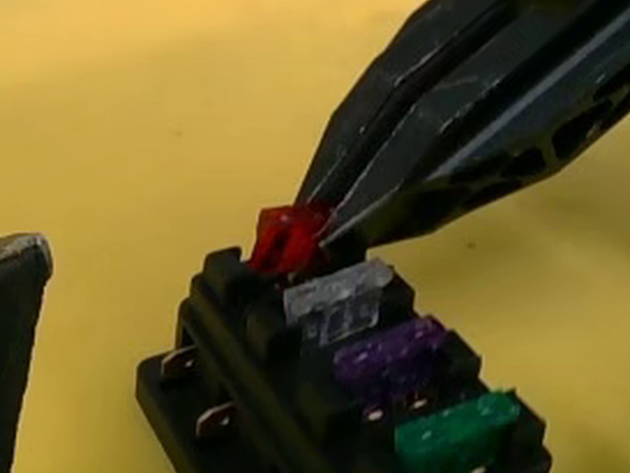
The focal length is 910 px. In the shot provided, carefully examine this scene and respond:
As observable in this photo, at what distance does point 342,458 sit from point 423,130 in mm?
53

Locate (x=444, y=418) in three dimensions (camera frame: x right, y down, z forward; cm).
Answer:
(1.8, 2.6, 13.6)

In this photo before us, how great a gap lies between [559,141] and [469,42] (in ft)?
0.07

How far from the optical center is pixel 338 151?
6.36 inches

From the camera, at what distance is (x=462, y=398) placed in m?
0.14

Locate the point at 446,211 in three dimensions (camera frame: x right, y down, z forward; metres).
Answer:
(0.022, -0.005, 0.159)

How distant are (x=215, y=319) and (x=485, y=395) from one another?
4.8 cm

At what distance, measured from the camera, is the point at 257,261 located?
0.16 metres

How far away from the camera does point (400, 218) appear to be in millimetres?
158

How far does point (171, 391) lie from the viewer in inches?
6.57

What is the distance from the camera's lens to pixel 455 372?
0.14 m

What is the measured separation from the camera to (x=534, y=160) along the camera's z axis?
15.6 cm

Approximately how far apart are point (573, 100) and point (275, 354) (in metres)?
0.06

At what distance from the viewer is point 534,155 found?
6.09 inches

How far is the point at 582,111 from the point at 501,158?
0.01 m

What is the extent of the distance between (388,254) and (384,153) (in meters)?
0.06

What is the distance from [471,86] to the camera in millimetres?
148

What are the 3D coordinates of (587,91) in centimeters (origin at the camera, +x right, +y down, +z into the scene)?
(4.2, -2.3, 14.5)
